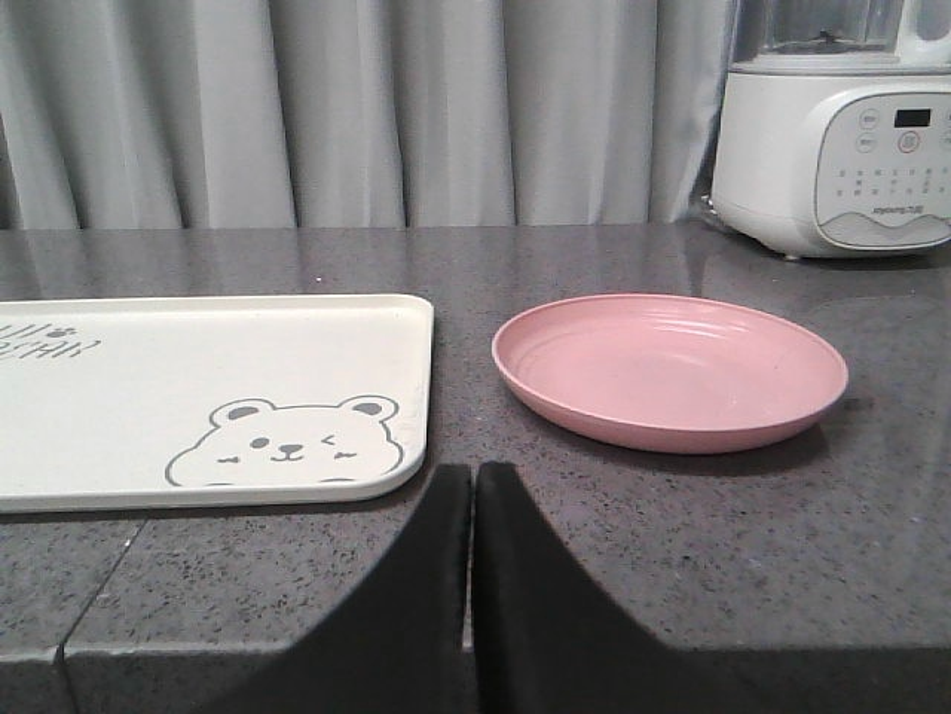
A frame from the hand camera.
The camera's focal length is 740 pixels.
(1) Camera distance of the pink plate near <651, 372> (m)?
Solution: 0.452m
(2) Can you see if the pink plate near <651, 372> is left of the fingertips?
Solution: Nope
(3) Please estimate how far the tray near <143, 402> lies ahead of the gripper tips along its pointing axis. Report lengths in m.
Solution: 0.290m
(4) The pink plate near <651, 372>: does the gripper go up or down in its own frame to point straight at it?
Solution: Down
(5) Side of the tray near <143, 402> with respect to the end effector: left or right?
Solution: Left
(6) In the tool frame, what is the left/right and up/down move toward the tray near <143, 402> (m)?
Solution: Left: 0.190m, down: 0.121m
